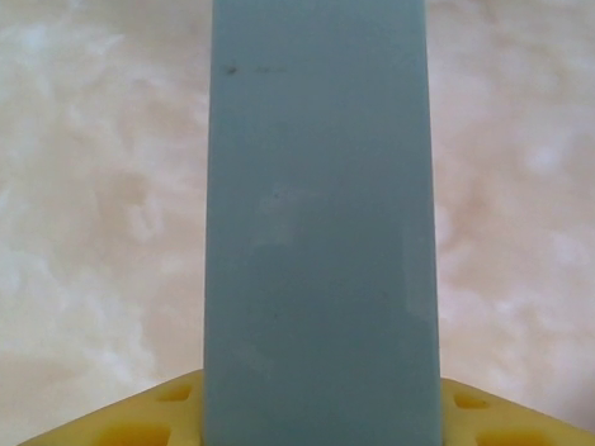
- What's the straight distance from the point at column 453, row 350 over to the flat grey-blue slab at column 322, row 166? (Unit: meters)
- The estimated distance from the flat grey-blue slab at column 322, row 166 to the point at column 453, row 350 is 0.170 m.
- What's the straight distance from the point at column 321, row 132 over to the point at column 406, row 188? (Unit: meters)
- The estimated distance from the point at column 406, row 188 to the point at column 321, row 132 is 0.014 m.
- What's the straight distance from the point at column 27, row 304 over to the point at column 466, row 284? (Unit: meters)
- The estimated distance from the point at column 466, row 284 to the point at column 27, row 304 is 0.180 m.
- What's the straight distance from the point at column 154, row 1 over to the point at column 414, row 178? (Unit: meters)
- The estimated distance from the point at column 414, row 178 to the point at column 154, row 1 is 0.176 m.
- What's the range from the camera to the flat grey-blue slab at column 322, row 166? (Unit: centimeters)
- From where the picture was taken, the flat grey-blue slab at column 322, row 166 is about 6.6 cm away.
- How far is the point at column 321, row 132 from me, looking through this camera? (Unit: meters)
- The point at column 321, row 132 is at a depth of 0.067 m.
